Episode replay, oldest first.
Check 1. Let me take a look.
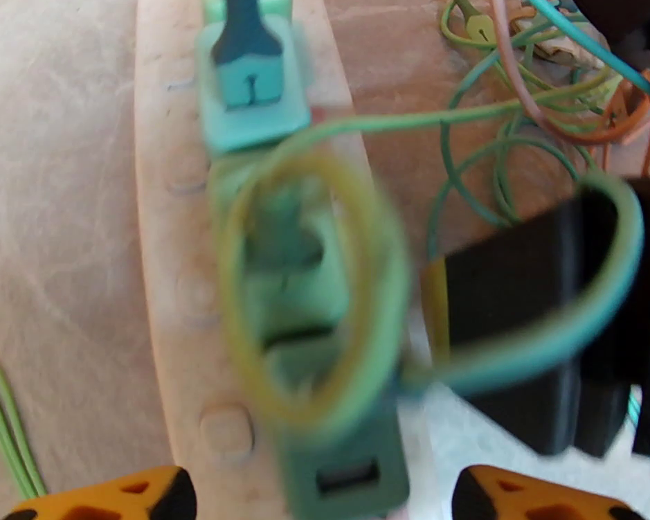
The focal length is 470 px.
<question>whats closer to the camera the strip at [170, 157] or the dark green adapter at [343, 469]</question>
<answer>The dark green adapter.</answer>
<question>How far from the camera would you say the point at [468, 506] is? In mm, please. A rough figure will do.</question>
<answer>Roughly 80 millimetres.</answer>
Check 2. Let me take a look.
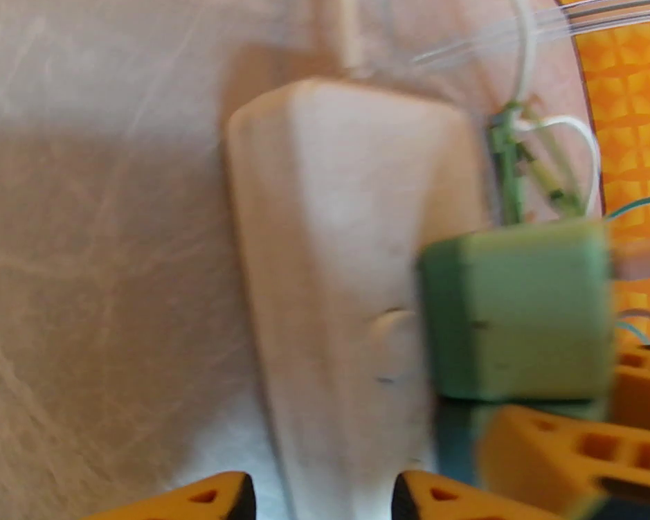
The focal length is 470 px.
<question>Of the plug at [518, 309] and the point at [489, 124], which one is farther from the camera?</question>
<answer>The point at [489, 124].</answer>
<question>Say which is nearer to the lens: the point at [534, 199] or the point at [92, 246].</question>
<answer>The point at [92, 246].</answer>
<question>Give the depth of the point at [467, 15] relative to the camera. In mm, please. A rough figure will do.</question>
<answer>Roughly 226 millimetres.</answer>
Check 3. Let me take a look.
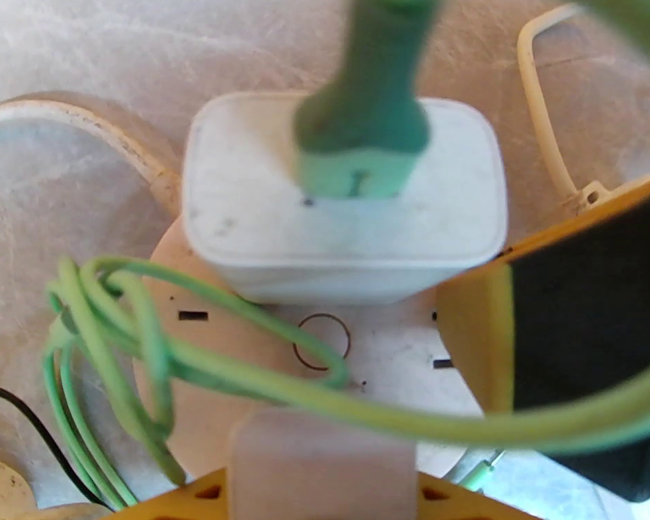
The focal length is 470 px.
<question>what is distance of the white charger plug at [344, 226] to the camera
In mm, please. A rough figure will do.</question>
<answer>Roughly 62 millimetres.</answer>
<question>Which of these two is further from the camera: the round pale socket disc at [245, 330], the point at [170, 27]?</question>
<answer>The point at [170, 27].</answer>
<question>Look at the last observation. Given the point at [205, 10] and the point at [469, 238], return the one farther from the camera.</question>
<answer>The point at [205, 10].</answer>
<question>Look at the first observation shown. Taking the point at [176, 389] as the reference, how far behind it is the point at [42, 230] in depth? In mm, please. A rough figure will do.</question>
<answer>Roughly 37 millimetres.</answer>
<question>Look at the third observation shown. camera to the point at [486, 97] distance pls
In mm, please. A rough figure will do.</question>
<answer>Roughly 165 millimetres.</answer>
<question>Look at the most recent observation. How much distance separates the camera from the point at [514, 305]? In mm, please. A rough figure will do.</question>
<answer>Roughly 78 millimetres.</answer>
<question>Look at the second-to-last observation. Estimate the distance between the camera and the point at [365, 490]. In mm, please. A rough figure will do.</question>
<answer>Roughly 98 millimetres.</answer>
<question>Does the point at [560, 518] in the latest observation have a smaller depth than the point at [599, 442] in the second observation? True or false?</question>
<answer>False.</answer>
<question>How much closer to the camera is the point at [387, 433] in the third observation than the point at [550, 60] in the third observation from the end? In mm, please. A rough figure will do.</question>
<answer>146 millimetres.</answer>
